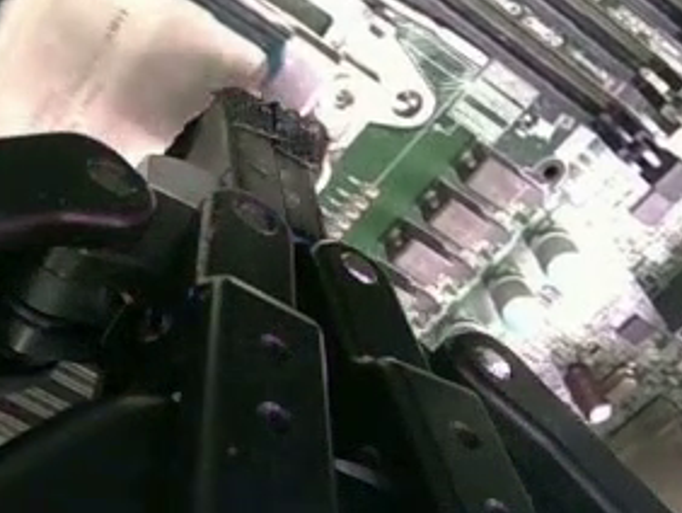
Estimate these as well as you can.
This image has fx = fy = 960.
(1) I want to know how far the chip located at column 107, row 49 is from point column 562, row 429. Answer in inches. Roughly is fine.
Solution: 4 in
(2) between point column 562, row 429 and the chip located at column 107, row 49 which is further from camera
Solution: the chip located at column 107, row 49
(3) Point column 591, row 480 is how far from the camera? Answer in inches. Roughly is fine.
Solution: 4 in
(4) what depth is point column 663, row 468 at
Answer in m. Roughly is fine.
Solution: 0.21 m
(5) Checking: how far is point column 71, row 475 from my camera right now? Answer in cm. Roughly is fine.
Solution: 7 cm
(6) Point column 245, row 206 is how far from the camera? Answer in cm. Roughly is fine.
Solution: 13 cm
